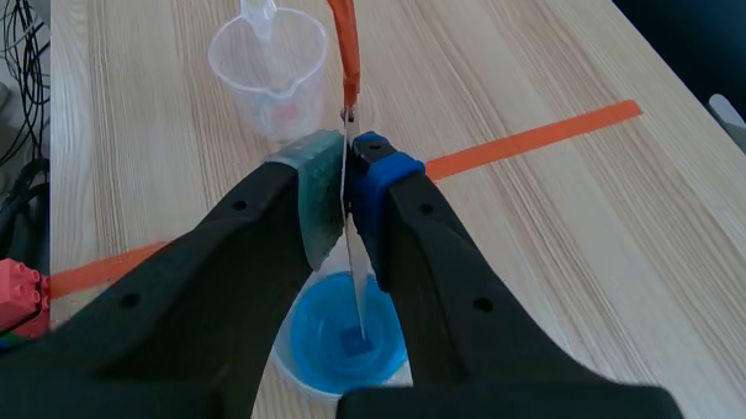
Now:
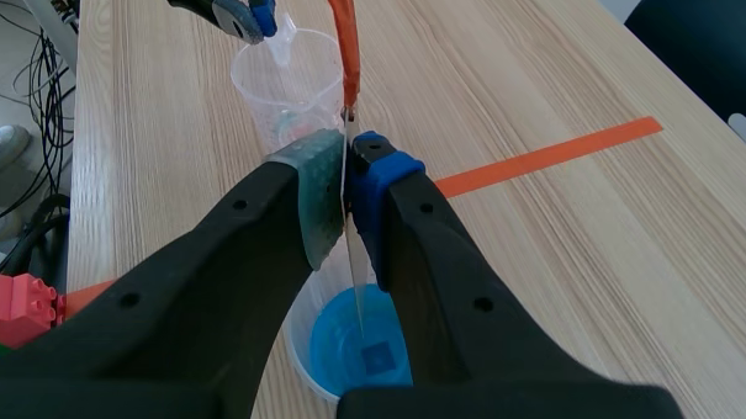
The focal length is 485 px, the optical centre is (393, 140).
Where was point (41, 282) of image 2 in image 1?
[23, 266]
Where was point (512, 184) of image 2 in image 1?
[491, 168]
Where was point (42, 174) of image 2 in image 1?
[24, 132]
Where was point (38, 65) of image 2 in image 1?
[13, 19]
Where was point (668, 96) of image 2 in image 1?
[651, 79]
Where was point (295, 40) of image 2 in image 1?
[276, 18]
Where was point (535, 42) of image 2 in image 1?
[522, 19]
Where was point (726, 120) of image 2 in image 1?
[706, 101]
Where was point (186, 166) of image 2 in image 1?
[167, 146]
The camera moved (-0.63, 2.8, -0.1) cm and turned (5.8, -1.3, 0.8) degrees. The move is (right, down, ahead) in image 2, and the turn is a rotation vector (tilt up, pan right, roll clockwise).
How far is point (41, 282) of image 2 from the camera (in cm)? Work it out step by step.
Match in image 1: (23, 266)
Lens distortion: too large to triangulate
Estimated depth ≈ 34.6 cm
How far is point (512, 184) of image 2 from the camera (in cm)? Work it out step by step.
Match in image 1: (491, 168)
Lens distortion: small
With the camera's turn undone = (491, 168) rotated by (-5.8, 1.3, -0.8) degrees = (504, 217)
Parallax in y = 217 - 184 = 33 px
Pixels from centre = 217 - 140 = 77 px
Depth = (focal length * move down - pixels from centre * move ahead) / parallax = (485 * 2.8 - 77 * (-0.1)) / 33 = (1358 - (-7.7)) / 33 = 1365.7 / 33 = 41.4 cm
